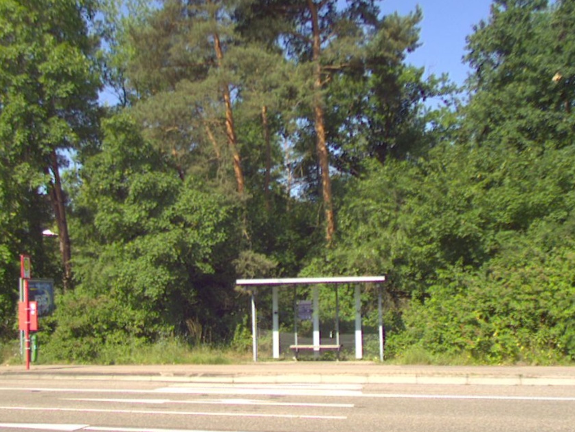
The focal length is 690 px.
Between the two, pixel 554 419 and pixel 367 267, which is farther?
pixel 367 267

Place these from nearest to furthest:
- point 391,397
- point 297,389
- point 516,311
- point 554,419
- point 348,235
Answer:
point 554,419
point 391,397
point 297,389
point 516,311
point 348,235

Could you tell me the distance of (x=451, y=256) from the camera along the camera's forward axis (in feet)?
75.2

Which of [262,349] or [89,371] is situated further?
[262,349]

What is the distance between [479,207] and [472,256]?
186cm

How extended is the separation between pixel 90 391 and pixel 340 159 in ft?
98.3

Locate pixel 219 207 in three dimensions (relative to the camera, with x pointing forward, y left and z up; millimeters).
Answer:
(22333, 2251, 277)

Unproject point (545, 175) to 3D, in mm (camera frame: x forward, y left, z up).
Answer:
(24712, -8475, 1222)

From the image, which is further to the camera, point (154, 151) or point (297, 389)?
point (154, 151)

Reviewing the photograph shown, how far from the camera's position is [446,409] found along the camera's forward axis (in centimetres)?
1004

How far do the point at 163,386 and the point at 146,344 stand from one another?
8097mm

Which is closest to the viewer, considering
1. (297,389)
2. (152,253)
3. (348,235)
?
(297,389)

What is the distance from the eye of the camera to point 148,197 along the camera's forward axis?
2196 cm

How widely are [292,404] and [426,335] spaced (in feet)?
33.3

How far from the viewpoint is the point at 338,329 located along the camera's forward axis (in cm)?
2118

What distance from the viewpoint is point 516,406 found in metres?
10.4

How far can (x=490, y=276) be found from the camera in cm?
2201

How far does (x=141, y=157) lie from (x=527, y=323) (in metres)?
12.9

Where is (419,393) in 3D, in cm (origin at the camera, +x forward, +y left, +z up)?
(1256, -233, -312)

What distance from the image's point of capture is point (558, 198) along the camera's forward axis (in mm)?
21990

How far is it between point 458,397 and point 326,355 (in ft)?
33.8

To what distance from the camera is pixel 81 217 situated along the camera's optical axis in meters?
38.1

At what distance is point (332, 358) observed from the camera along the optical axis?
68.4ft
